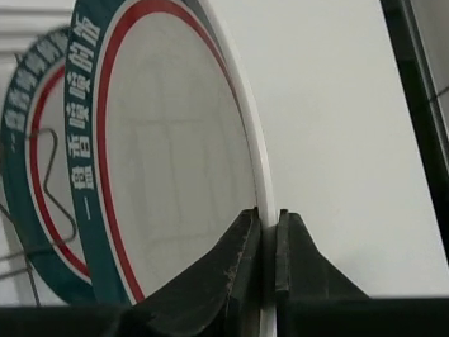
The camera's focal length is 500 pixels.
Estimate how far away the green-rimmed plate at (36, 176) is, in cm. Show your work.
Real size ≈ 18.3 cm
Edges: (29, 47), (53, 292)
Apparent size = √((53 - 29)² + (292 - 47)²) = 246 px
Depth = focal length · real size / apparent size = 500 · 18.3 / 246 = 37.2 cm
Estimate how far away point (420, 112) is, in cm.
102.1
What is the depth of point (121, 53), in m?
0.20
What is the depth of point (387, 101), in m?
0.77
